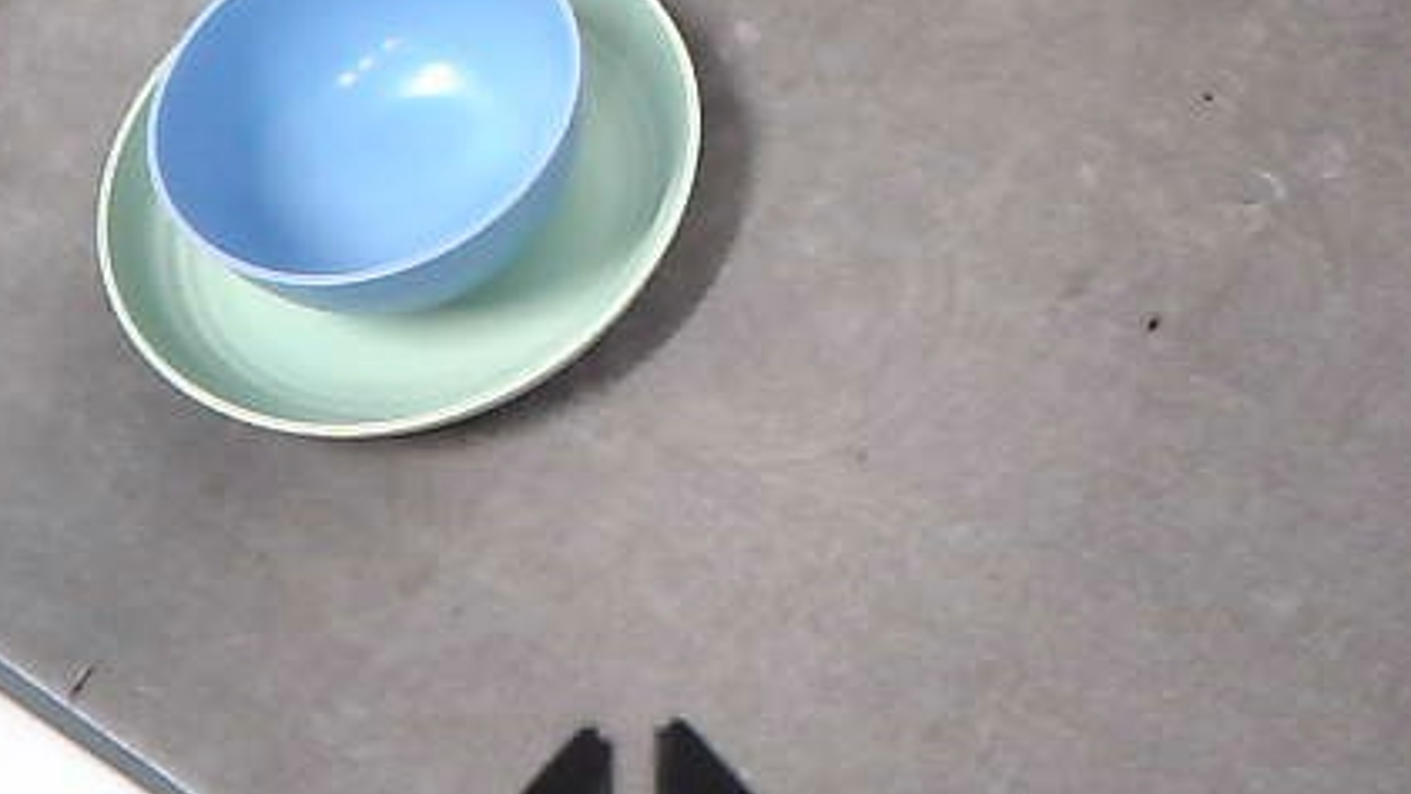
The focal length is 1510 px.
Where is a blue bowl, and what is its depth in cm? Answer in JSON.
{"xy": [366, 108], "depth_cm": 50.4}
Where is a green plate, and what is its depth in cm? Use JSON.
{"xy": [269, 360], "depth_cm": 47.5}
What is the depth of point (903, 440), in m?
0.433
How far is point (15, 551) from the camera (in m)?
0.472
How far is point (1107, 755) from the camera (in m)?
0.384
